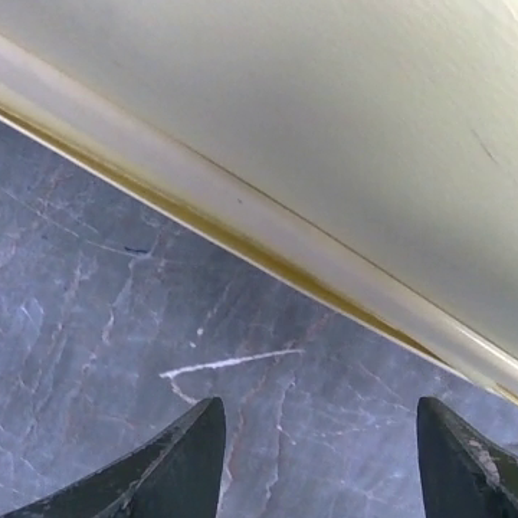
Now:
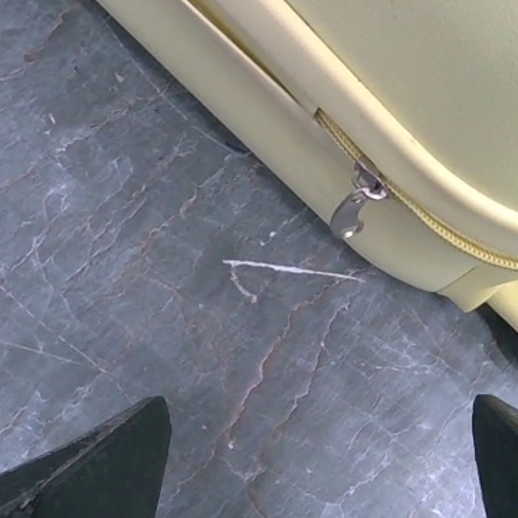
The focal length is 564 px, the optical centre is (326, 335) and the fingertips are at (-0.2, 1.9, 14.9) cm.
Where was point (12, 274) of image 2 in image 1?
out of view
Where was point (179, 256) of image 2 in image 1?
[117, 385]
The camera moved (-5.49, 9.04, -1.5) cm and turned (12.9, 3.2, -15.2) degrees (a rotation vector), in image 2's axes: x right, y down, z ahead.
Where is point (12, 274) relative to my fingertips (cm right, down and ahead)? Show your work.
In image 1: out of view, so can't triangulate
Depth by eye ≈ 25.1 cm
Right of the camera ≈ -14.2 cm
Down from the camera ≈ -2.8 cm
From the fingertips = (right, down, depth) − fingertips = (-14.2, -2.8, 25.1) − (-0.2, 1.9, 14.9) = (-14.0, -4.7, 10.2) cm
Is that point where the fingertips would close? no
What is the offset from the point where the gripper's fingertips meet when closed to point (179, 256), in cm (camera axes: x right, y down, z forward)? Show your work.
In image 1: (117, 385)
Lens distortion: small
Without the rotation = (117, 385) rotated by (-12.9, -3.2, 15.2) degrees = (49, 453)
Disparity in y = 453 − 256 = 197 px
Pixels from centre = 453 − 335 = 118 px
Depth = (focal length × move down − pixels from centre × move ahead) ÷ disparity = (564 × 9.04 − 118 × (-1.5)) ÷ 197 = (5098.56 − (-177)) ÷ 197 = 5275.56 ÷ 197 = 26.8 cm
Right of the camera = (x − centre x) × depth ÷ focal length = (179 − 326) × 26.8 ÷ 564 = -7.0 cm
Down from the camera = (y − centre y) × depth ÷ focal length = (256 − 335) × 26.8 ÷ 564 = -3.8 cm
From the fingertips = (right, down, depth) − fingertips = (-7.0, -3.8, 26.8) − (-0.2, 1.9, 14.9) = (-6.8, -5.7, 11.9) cm
Is that point where the fingertips would close? no
